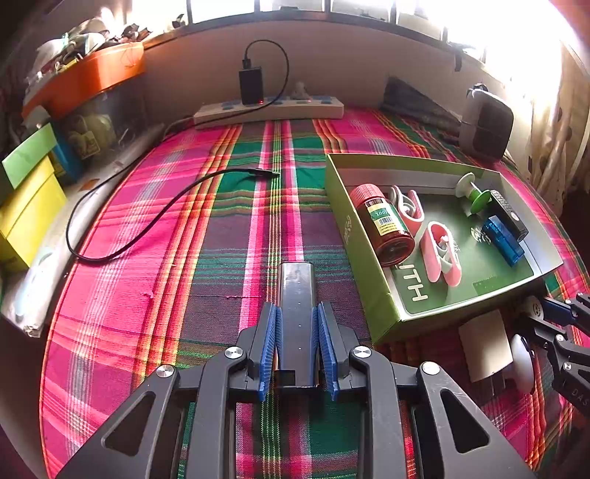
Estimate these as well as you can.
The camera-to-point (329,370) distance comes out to 7.5 centimeters.
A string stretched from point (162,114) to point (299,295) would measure 51.8 centimeters.
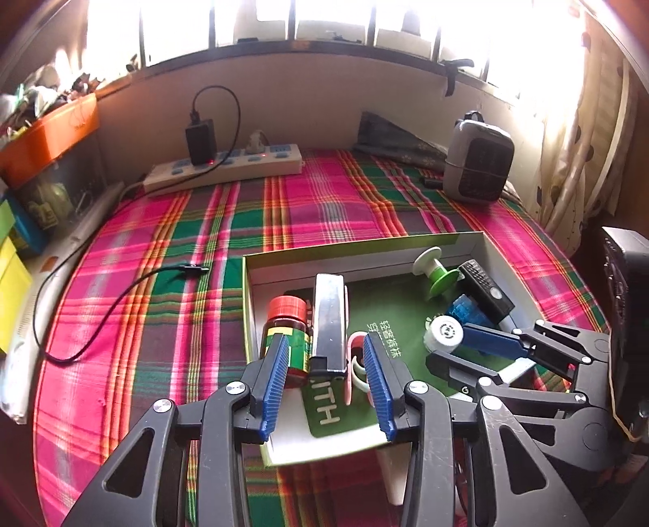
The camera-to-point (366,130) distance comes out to 41.2 centimeters.
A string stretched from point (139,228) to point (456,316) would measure 37.1 centimeters.
